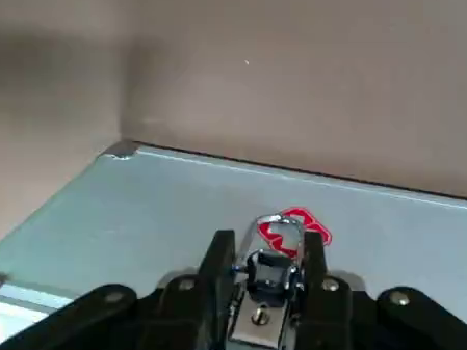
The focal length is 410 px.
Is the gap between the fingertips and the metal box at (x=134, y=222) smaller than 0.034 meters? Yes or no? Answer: No
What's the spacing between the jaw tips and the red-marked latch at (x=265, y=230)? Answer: It measures 3.4 centimeters.
